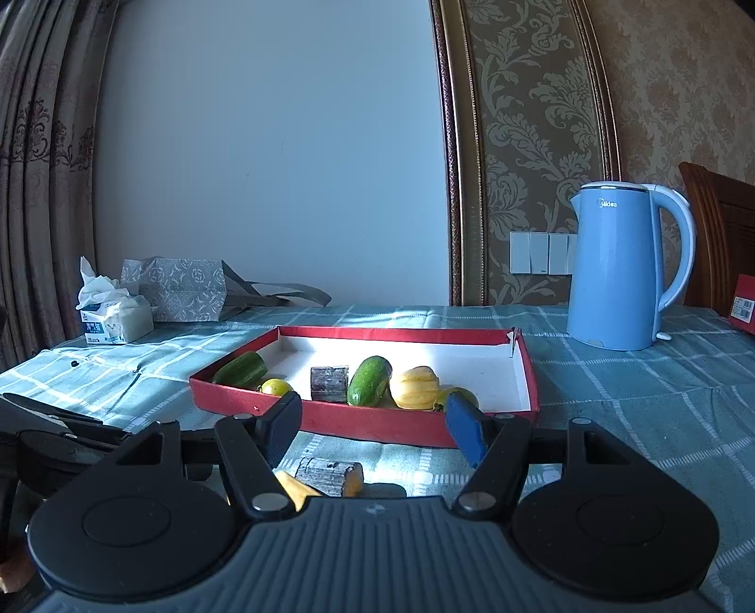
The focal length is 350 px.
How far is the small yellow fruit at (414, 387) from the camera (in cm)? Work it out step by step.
Actual size ≈ 4.4 cm
Endpoints: (390, 387), (439, 387)
Size in the image = 439 − 390 = 49 px
Depth = focal length × actual size ÷ size in the image = 350 × 4.4 ÷ 49 = 31.4 cm
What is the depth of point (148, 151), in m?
0.895
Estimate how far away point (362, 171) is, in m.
0.772
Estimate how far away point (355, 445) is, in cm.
26.2
